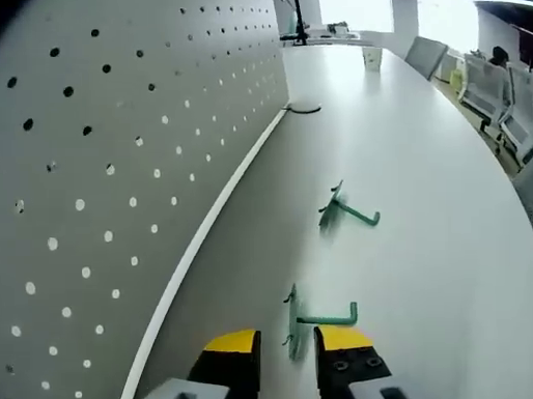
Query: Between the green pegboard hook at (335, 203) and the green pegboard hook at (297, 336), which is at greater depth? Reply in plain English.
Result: The more distant is the green pegboard hook at (335, 203).
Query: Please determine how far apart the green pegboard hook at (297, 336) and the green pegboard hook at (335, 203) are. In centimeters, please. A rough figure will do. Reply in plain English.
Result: Around 10 centimetres, point to point.
